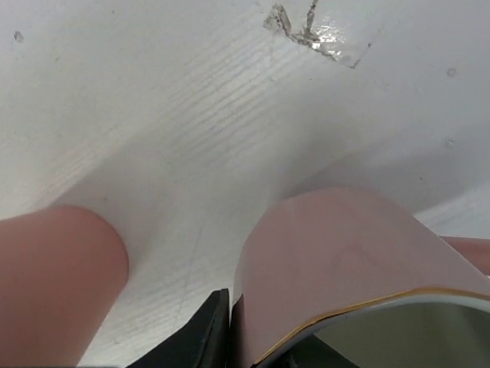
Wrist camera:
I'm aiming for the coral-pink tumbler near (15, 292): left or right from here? Left.
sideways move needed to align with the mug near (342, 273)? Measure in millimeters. 24 millimeters right.
